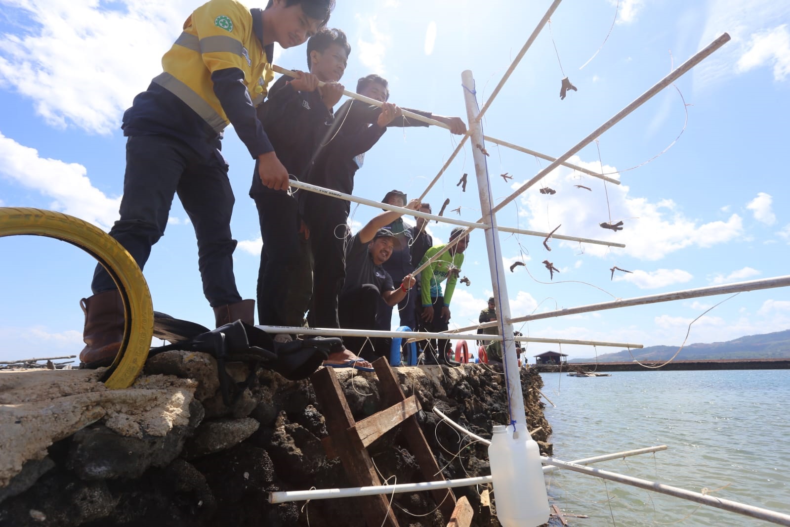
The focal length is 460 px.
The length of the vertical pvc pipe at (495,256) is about 1.66m.
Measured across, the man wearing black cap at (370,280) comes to 0.51m.
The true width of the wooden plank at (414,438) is 0.09m.
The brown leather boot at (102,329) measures 0.13m across.
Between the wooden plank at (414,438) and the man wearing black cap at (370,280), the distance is 1.58m.
